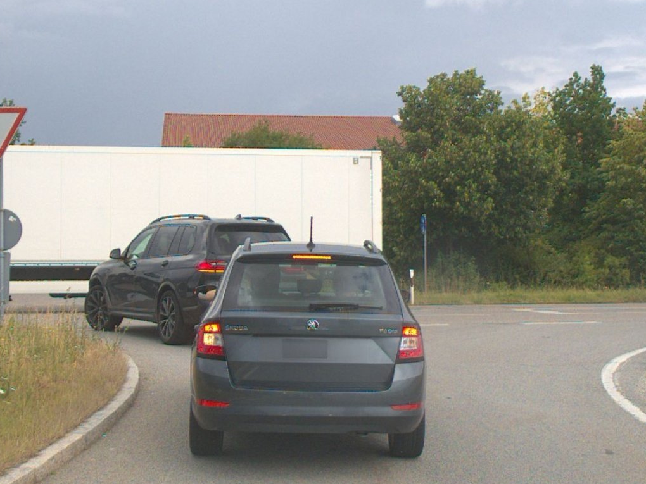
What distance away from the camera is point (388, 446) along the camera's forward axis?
725cm

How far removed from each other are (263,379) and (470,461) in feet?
5.67

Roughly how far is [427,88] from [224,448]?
35.4m

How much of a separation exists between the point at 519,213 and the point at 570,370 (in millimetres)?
28479

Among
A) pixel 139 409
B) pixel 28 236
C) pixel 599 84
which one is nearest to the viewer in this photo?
pixel 139 409

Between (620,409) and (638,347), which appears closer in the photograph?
(620,409)

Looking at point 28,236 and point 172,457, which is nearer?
point 172,457

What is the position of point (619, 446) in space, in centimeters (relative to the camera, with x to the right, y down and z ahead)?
(226, 148, 779)

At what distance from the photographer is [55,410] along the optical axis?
7.81m

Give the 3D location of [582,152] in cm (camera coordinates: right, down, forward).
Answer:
(1192, -391, 4686)

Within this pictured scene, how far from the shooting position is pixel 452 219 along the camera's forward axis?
38.4 m

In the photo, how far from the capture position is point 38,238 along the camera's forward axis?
25.3m

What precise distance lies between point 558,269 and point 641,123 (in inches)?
258

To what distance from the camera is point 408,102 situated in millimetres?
40090

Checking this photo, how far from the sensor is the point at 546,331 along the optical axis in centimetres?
1698

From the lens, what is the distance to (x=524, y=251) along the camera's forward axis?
141ft

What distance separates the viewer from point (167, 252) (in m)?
6.47

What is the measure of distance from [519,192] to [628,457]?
32281 millimetres

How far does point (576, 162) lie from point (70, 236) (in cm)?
2755

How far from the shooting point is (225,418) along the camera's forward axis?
6467mm

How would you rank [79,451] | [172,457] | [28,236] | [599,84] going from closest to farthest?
[172,457] < [79,451] < [28,236] < [599,84]

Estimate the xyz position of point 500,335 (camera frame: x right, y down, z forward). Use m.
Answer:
(2.86, 1.43, 16.52)

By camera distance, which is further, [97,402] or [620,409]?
[620,409]
